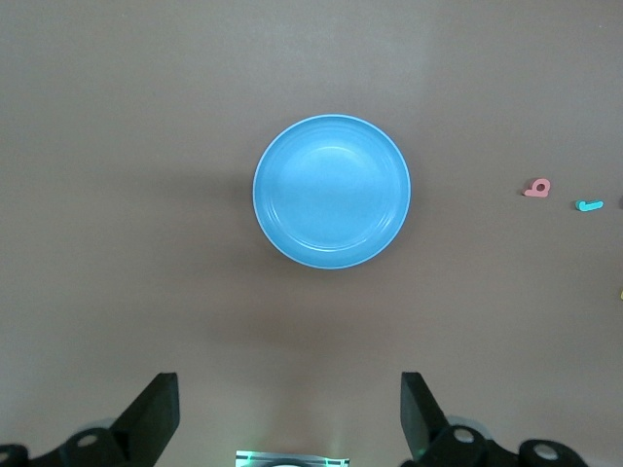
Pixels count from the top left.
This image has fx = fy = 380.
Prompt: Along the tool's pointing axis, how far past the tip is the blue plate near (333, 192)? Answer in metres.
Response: Around 0.336 metres forward.

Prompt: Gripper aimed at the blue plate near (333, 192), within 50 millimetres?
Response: no

